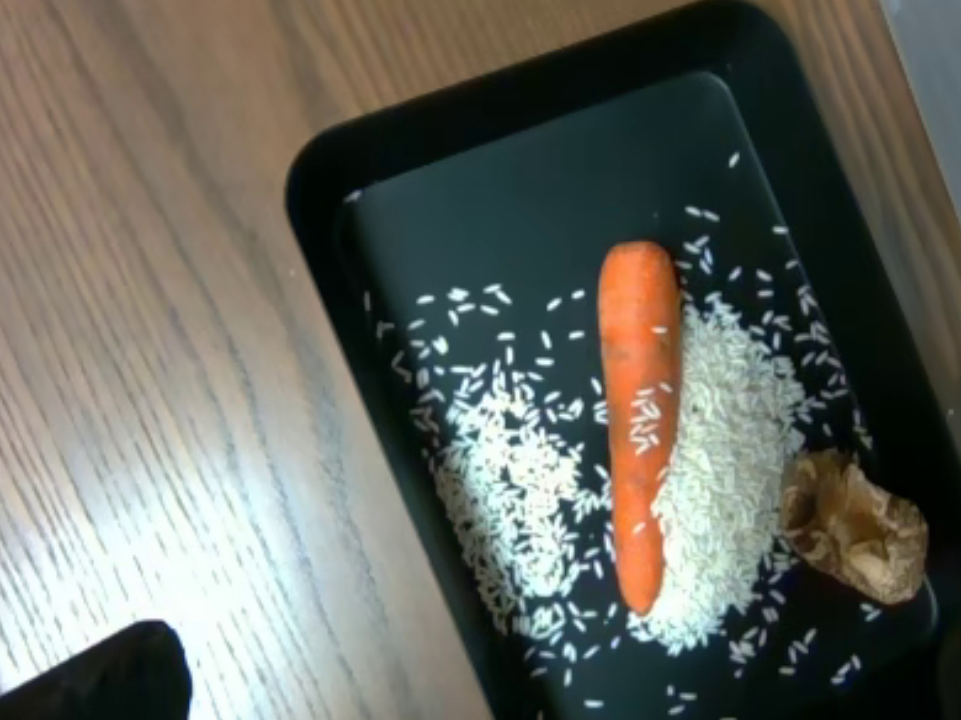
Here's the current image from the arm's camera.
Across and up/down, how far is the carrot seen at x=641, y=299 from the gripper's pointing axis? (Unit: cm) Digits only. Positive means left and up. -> [-2.7, -3.1]
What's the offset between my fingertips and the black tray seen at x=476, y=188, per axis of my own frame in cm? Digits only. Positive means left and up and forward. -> [3.5, 0.1, 23.8]
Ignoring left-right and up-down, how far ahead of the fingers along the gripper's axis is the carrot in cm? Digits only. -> 20.2
